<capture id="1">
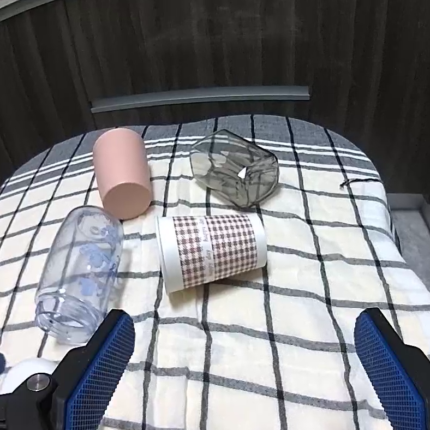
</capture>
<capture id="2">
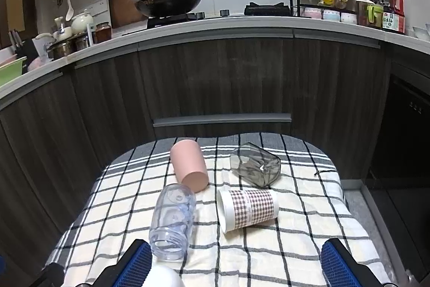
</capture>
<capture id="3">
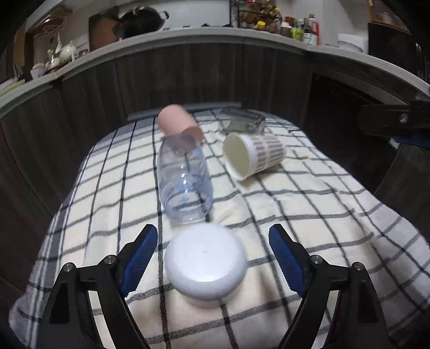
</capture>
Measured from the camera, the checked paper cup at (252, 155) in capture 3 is 0.218 meters away.
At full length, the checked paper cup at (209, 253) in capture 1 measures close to 0.090 meters.
